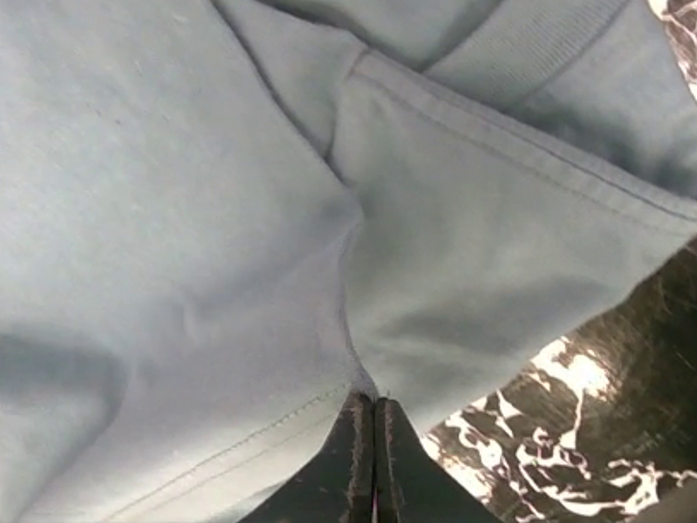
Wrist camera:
From the lens, the point at x=45, y=261 is about 9.1 in away.
Between the point at x=591, y=383 and the point at x=139, y=403, the distance is 6.2 in.
From the look of it, the point at x=591, y=383 is 8.1 in from the camera.
Straight-line distance, the point at x=45, y=261 to the point at x=542, y=24: 6.8 in.
Going straight from the point at x=518, y=0 to the point at x=528, y=407 covers 4.9 in.
